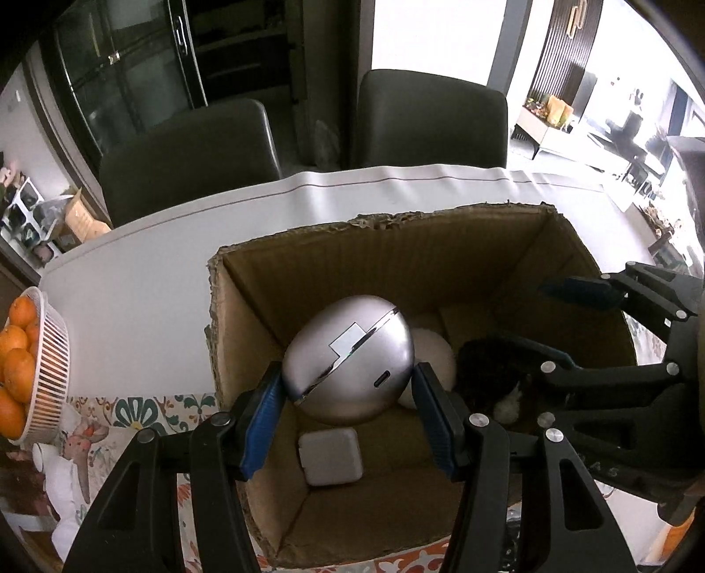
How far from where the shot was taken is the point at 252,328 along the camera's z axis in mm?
162

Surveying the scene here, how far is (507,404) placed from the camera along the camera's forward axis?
198mm

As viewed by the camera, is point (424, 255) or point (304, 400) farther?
point (424, 255)

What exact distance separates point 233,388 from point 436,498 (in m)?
0.124

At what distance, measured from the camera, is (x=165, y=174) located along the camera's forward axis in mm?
352

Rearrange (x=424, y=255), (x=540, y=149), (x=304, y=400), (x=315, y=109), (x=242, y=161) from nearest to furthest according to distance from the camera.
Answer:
(x=304, y=400)
(x=424, y=255)
(x=242, y=161)
(x=315, y=109)
(x=540, y=149)

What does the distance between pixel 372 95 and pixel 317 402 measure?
1.910ft

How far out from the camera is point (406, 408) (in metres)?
0.225

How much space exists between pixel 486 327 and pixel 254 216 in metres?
0.321

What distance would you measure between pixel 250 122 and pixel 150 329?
332 millimetres

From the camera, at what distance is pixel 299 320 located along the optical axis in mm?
208

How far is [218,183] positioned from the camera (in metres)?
0.386

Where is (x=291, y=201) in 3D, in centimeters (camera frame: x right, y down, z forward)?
(-8.1, -13.7, 35.5)

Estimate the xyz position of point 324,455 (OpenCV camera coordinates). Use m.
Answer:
(-0.018, 0.116, 0.177)

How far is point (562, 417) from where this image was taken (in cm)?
6.6

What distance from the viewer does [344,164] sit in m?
1.475

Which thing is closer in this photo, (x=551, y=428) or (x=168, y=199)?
(x=551, y=428)

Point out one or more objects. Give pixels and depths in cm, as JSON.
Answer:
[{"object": "cardboard box", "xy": [309, 247], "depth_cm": 13.6}]
